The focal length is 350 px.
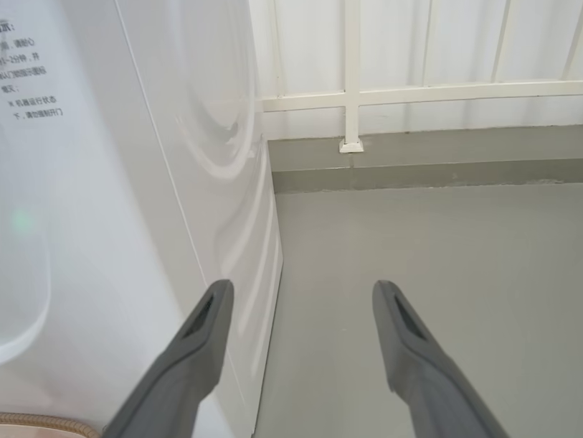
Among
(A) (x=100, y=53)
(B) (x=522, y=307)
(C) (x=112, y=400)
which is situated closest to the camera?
(A) (x=100, y=53)

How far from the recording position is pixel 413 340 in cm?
8.2

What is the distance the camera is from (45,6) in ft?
0.556

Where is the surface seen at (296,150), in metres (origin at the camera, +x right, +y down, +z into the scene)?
(0.016, -0.230, 1.235)

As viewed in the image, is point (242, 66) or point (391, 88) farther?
point (391, 88)

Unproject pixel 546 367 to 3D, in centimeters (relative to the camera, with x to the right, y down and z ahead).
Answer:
(41.2, 23.7, 53.3)

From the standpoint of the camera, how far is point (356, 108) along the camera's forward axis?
1.131 meters

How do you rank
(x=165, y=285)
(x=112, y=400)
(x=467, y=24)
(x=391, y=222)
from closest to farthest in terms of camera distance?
(x=165, y=285) < (x=112, y=400) < (x=391, y=222) < (x=467, y=24)

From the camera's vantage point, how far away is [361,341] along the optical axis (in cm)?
61.1

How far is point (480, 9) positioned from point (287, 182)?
2.436ft

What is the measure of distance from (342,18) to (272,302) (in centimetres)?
88.6

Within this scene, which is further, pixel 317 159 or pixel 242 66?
pixel 317 159

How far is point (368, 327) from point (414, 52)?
900mm

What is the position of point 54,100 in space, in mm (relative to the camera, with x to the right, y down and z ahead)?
(-124, -62, 190)

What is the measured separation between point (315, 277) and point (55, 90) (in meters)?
0.645

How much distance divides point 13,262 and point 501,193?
1.110 m

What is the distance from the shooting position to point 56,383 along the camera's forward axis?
1.113 feet

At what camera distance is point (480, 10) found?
1.067 m

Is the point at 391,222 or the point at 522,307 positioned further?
the point at 391,222

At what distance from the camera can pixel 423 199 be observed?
40.62 inches

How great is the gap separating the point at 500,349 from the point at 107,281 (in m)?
0.608

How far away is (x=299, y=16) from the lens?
3.667ft

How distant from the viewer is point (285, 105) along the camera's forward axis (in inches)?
46.08
